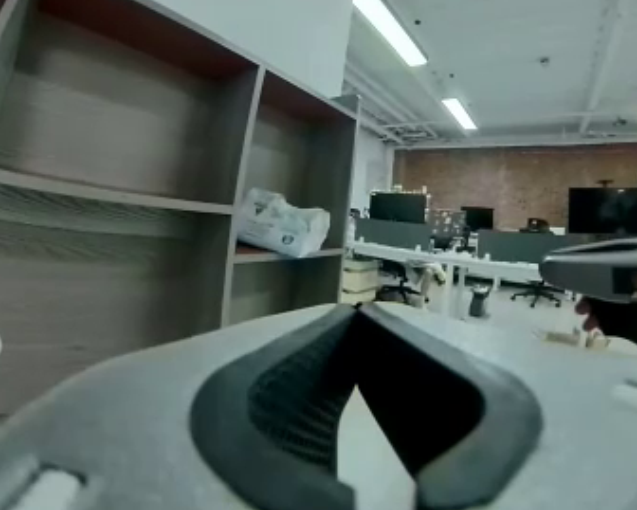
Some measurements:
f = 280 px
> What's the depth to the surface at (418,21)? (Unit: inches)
74.7 inches.
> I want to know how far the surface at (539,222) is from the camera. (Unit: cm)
Somewhere near 314.3 centimetres.
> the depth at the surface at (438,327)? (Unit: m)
That's 0.098 metres.
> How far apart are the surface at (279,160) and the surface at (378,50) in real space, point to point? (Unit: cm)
I get 280.6 centimetres.
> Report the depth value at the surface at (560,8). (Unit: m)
1.232 metres from the camera.
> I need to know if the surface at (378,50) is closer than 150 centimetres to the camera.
no
